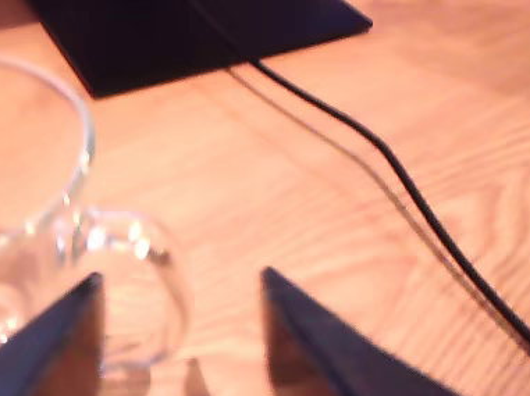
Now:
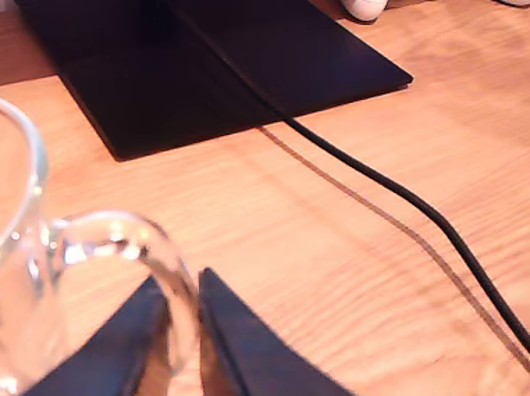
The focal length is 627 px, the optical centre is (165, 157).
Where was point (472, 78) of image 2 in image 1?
[430, 23]
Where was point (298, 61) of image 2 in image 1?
[266, 9]
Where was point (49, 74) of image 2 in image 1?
[32, 22]
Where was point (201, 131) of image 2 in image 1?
[171, 72]
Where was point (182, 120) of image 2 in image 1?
[155, 63]
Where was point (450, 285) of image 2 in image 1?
[387, 202]
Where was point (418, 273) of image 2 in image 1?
[359, 192]
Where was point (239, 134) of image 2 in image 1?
[208, 75]
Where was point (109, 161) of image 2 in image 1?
[86, 100]
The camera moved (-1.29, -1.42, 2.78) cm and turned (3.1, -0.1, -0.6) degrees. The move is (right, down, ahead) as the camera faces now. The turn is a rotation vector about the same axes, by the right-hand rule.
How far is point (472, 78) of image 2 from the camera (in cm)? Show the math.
Match in image 1: (430, 23)
Lens distortion: small
With the camera's turn undone = (430, 23) rotated by (-3.1, 0.1, 0.6) degrees = (430, 61)
Disparity in x = 430 − 472 = -42 px
Pixels from centre = 430 − 165 = 265 px
Depth = (focal length × move right − pixels from centre × move ahead) / disparity = (627 × (-1.29) − 265 × 2.78) / (-42) = (-808.83 − 736.7) / (-42) = -1545.53 / (-42) = 36.8 cm
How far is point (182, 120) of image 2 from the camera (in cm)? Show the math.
Match in image 1: (155, 63)
Lens distortion: small
With the camera's turn undone = (155, 63) rotated by (-3.1, 0.1, 0.6) degrees = (157, 97)
Disparity in x = 157 − 182 = -25 px
Pixels from centre = 157 − 165 = -8 px
Depth = (focal length × move right − pixels from centre × move ahead) / disparity = (627 × (-1.29) − (-8) × 2.78) / (-25) = (-808.83 − (-22.24)) / (-25) = -786.59 / (-25) = 31.5 cm
